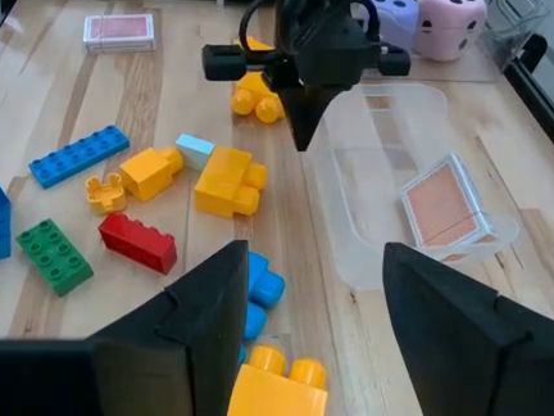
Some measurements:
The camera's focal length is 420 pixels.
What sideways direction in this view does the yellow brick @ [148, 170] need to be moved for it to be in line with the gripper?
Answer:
right
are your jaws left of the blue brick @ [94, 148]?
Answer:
no
